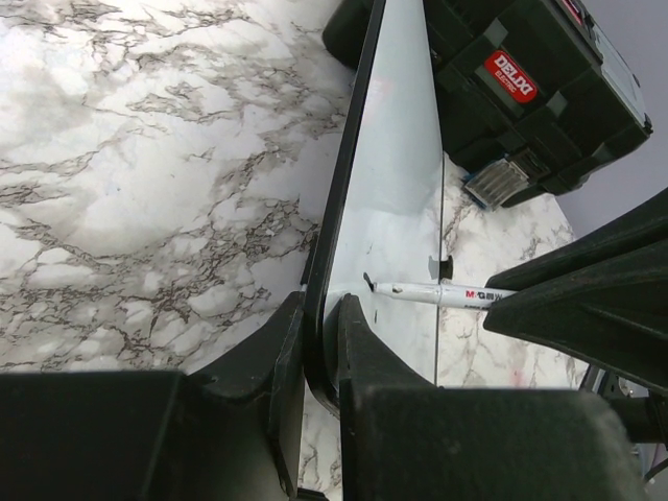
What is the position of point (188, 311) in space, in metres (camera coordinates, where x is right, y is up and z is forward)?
(-0.110, -0.041, 0.301)

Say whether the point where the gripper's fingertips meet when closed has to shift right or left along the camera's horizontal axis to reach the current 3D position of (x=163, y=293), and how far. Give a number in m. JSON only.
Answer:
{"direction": "left", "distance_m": 0.119}

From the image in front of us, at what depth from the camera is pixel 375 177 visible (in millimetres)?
196

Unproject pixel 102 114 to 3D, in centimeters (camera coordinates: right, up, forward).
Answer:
(-18.1, 10.9, 31.3)

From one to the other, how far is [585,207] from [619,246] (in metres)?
0.763

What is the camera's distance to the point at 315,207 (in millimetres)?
412

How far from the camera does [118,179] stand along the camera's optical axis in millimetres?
303

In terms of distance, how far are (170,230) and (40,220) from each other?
83 millimetres

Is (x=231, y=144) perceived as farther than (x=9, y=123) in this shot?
Yes

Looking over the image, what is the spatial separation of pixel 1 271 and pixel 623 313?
0.321 metres

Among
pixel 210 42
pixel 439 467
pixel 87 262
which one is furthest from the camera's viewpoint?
pixel 210 42

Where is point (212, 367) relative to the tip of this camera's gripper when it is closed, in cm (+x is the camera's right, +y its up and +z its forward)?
(-1.9, -0.4, -6.6)

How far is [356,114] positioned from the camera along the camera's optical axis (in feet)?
0.572

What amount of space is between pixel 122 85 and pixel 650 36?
2.573 ft

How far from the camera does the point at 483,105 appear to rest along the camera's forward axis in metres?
0.496

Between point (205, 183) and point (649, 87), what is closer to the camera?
point (205, 183)

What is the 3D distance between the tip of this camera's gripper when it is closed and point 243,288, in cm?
19.8

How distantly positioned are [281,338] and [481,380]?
43.6 cm

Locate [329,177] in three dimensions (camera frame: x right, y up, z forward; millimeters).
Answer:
(-8, 83, 438)

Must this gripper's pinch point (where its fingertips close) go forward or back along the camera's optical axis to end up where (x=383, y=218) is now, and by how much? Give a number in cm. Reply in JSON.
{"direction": "forward", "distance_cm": 6.1}

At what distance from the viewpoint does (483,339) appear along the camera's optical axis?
505mm

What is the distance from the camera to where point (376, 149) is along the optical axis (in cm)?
20.0

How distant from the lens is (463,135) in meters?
0.550

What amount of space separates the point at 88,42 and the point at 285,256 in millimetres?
236

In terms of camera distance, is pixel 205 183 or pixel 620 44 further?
pixel 620 44

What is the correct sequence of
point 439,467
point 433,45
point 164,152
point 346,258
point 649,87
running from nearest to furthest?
1. point 439,467
2. point 346,258
3. point 164,152
4. point 433,45
5. point 649,87

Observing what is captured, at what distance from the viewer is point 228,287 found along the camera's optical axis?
0.326 m
